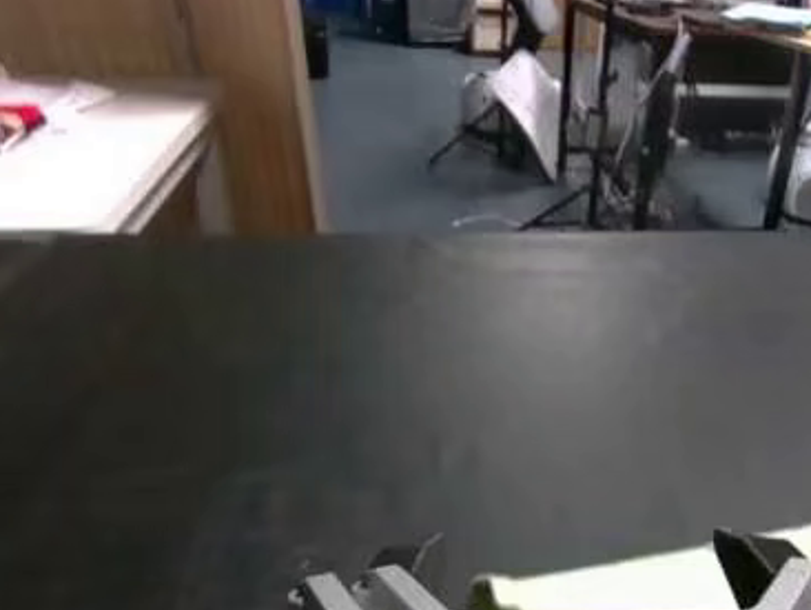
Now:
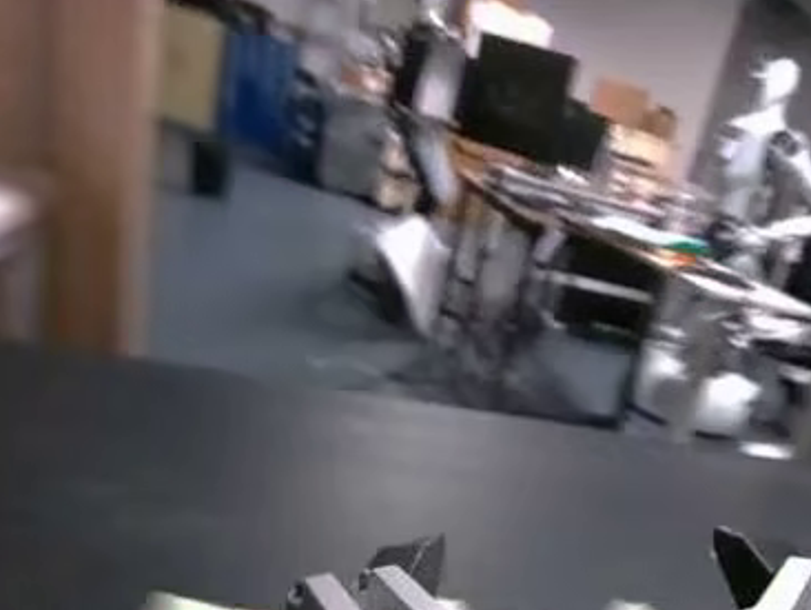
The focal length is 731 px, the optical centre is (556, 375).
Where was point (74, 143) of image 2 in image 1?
[218, 39]
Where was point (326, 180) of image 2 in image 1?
[414, 34]
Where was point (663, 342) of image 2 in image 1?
[805, 139]
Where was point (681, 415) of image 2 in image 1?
out of view
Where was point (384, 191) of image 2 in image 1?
[478, 33]
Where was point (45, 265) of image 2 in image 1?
[225, 168]
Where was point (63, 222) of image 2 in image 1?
[231, 122]
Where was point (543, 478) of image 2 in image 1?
[789, 287]
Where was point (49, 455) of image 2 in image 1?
[346, 333]
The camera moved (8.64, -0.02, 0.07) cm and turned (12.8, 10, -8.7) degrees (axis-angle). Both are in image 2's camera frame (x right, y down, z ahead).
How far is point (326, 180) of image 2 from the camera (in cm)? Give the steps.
Match in image 1: (414, 34)
Lens distortion: small
Corrected for the turn = (414, 34) rotated by (-12.8, -10, 8.7) degrees = (333, 181)
Disparity in x = 333 − 326 = 7 px, too small to triangulate
Depth ≈ 605.2 cm
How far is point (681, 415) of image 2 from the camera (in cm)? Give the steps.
Match in image 1: out of view, so can't triangulate
Depth ≈ 193.1 cm
